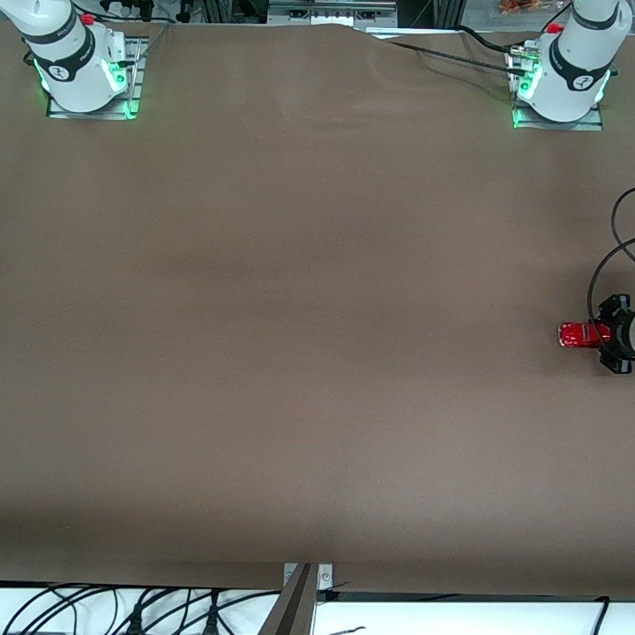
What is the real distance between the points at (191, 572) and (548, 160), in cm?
105.8
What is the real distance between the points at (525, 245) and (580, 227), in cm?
12.7
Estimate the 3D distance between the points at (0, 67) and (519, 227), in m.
1.191
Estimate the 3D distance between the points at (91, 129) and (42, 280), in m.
0.354
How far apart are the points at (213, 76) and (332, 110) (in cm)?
28.1
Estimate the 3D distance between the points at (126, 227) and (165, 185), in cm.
11.9
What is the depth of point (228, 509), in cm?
99.3
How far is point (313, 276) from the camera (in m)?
1.133
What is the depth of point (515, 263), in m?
1.137
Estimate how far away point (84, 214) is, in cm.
117.8
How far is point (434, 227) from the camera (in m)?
1.165
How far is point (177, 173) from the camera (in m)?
1.210
